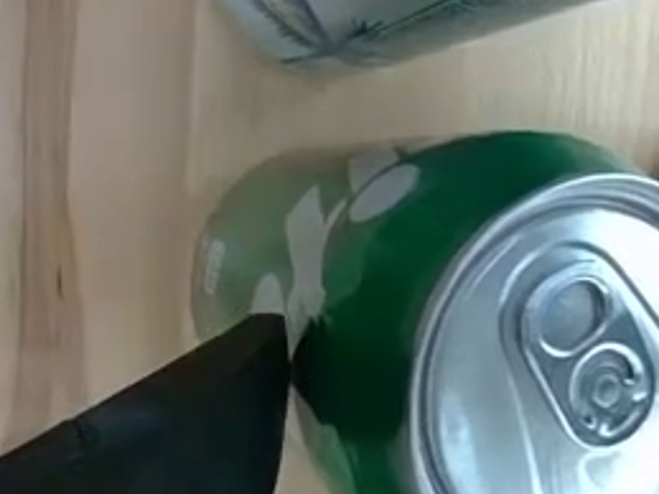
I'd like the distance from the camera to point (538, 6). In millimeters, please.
109 millimeters
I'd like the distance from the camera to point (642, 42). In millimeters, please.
240 millimeters
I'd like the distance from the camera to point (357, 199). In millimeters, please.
117 millimeters
